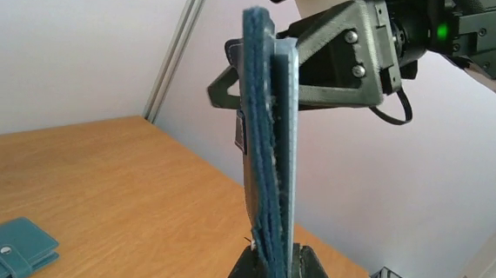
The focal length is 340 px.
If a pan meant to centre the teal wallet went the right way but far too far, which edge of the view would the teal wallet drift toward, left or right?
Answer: Right
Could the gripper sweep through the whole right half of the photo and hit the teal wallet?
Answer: No
